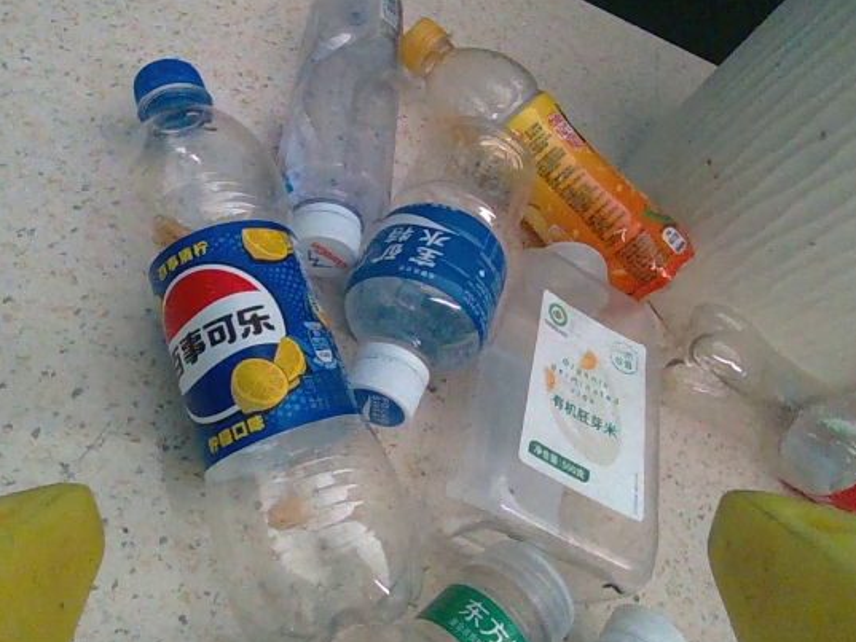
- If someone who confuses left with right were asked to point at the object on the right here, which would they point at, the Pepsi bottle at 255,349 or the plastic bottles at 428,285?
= the Pepsi bottle
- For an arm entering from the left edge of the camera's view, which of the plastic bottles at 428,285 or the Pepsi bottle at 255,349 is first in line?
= the Pepsi bottle
